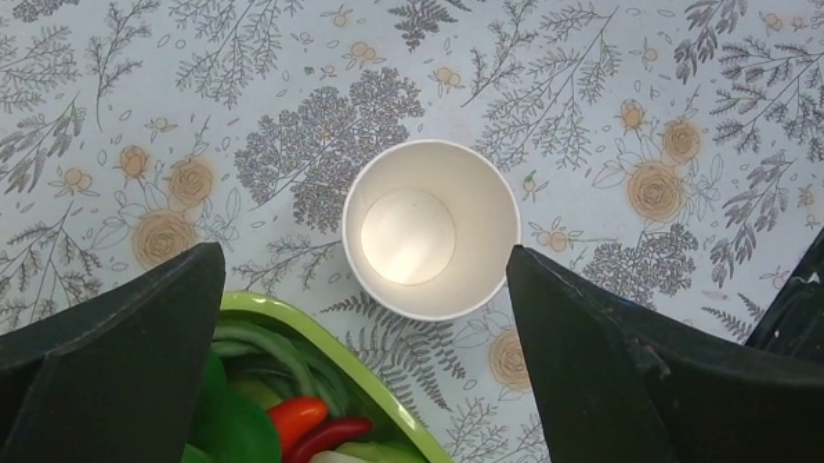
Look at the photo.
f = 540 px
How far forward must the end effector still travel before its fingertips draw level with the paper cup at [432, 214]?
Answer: approx. 5.2 in
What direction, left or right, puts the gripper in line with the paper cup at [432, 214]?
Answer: right
